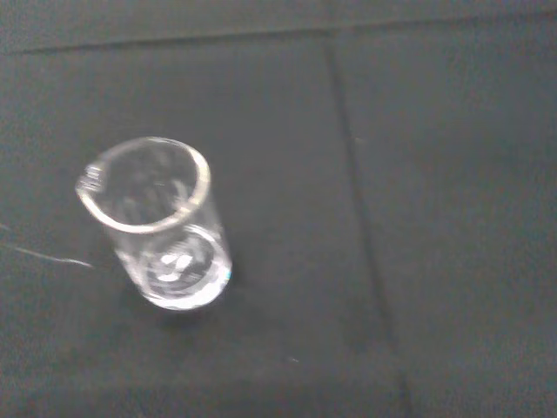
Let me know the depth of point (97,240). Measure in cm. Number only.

39.1

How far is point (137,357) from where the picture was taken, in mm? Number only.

335

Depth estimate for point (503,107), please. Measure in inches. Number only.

18.0

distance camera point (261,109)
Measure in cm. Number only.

47.1

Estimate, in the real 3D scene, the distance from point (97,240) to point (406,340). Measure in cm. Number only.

22.8

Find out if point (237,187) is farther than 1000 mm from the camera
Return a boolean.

False

